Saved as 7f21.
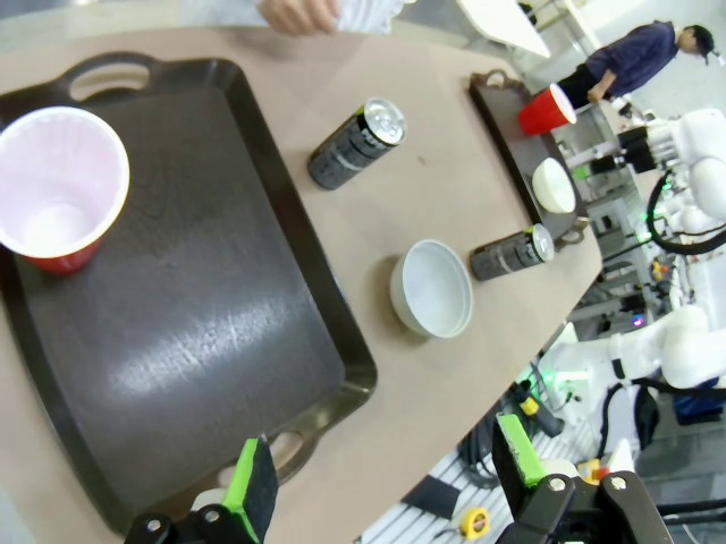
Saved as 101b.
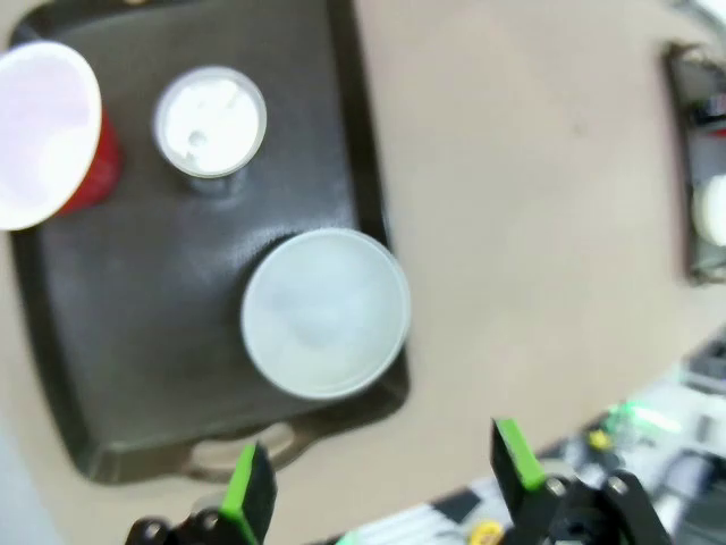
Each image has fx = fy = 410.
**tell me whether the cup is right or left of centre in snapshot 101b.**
left

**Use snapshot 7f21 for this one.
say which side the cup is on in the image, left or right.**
left

